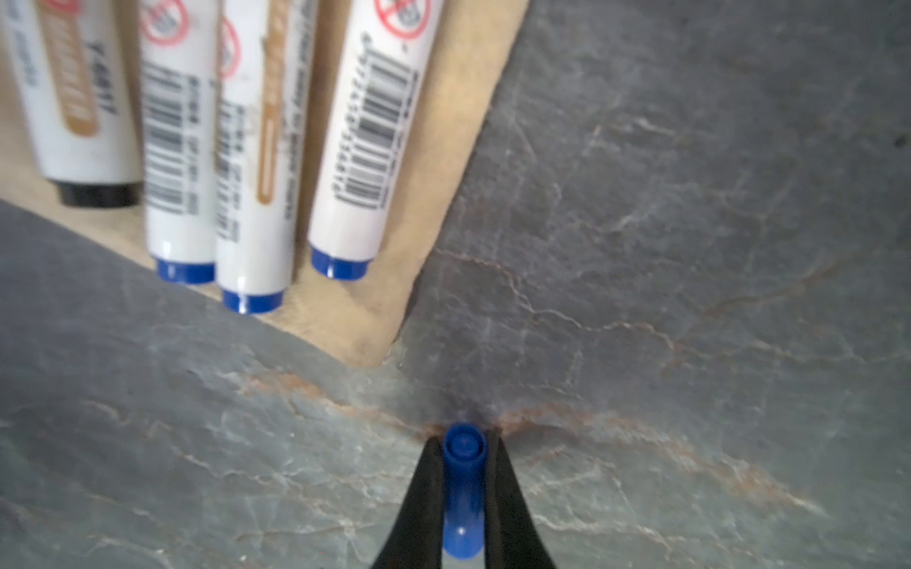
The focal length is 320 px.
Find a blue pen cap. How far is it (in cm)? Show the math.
Position in the image: (339, 269)
Endpoints: (311, 259), (365, 273)
Apparent size = √((365 − 311)² + (273 − 259)²) = 56 px
Physical size ≈ 1.1 cm
Distance from the camera = focal length × physical size ÷ apparent size = 320 × 1.1 ÷ 56 = 6.3 cm
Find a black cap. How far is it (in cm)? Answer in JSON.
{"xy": [102, 196], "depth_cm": 6.6}
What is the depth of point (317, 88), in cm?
6.2
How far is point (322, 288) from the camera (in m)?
0.077
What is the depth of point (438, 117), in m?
0.065
